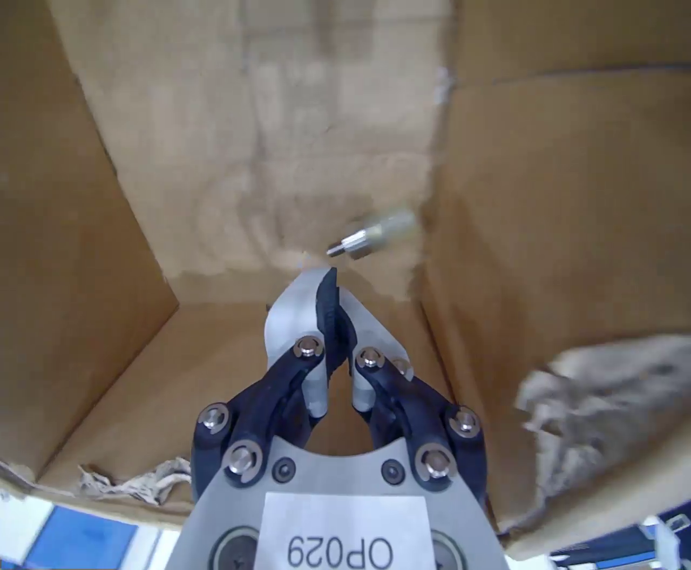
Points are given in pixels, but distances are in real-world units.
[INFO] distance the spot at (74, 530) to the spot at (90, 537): 209 mm
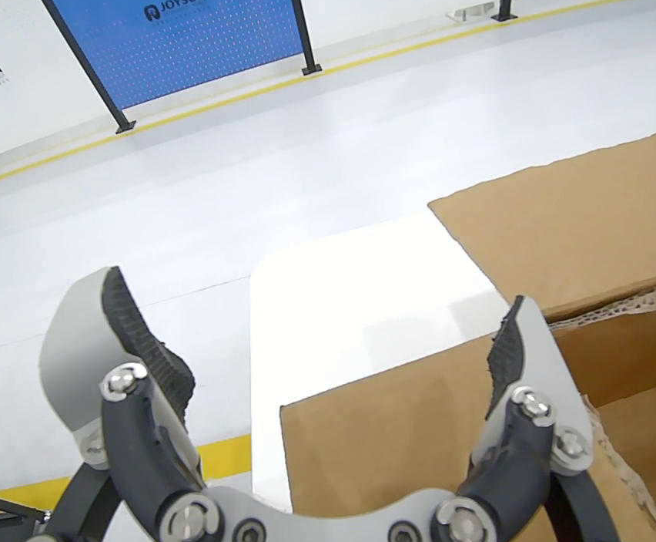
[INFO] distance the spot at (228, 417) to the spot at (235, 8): 2375 mm
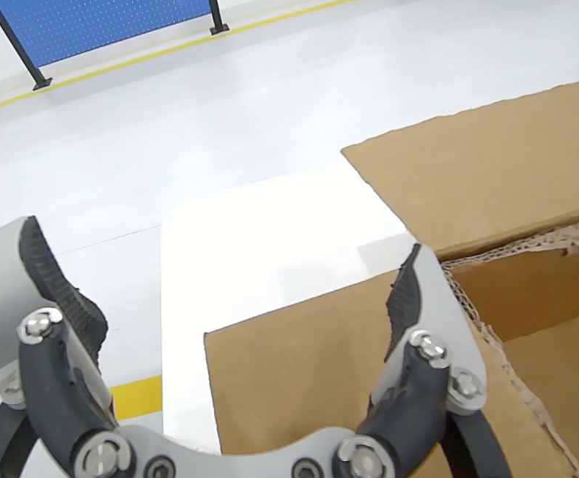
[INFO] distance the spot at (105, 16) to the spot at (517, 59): 2440 mm
